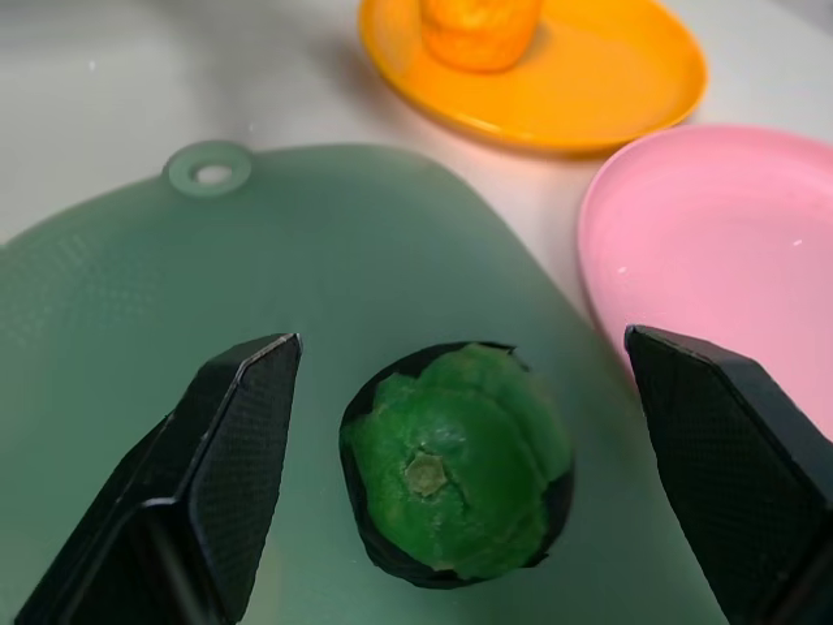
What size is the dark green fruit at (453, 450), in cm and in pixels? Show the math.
Physical span ≈ 5.4 cm
Endpoints: (427, 349), (488, 578)
Span in the image = sqrt((488 - 427)^2 + (578 - 349)^2) = 237 px
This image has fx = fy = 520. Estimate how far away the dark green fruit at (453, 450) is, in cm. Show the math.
Depth = focal length * physical span / span in the image = 520 * 5.4 / 237 = 11.8 cm
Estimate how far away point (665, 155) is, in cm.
25.8
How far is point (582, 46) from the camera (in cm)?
32.2
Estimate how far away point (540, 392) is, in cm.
12.5
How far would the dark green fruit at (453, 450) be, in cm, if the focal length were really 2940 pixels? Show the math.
Depth = focal length * physical span / span in the image = 2940 * 5.4 / 237 = 67.0 cm
